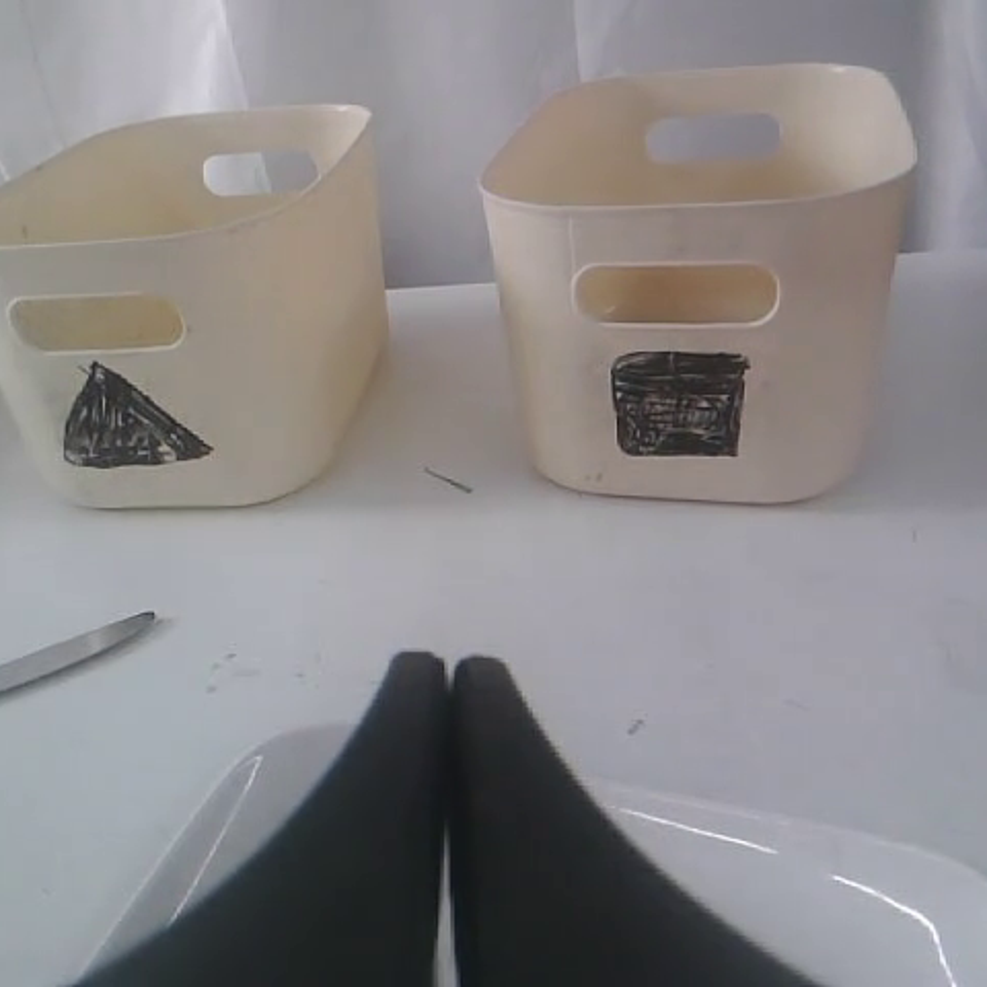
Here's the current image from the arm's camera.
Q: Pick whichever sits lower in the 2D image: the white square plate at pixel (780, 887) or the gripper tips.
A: the white square plate at pixel (780, 887)
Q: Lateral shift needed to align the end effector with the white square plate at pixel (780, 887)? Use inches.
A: 4.2 inches right
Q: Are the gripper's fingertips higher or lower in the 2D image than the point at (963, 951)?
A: higher
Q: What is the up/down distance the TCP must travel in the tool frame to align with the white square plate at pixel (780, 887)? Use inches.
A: 6.6 inches down
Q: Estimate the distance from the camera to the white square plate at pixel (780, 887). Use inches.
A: roughly 12.7 inches
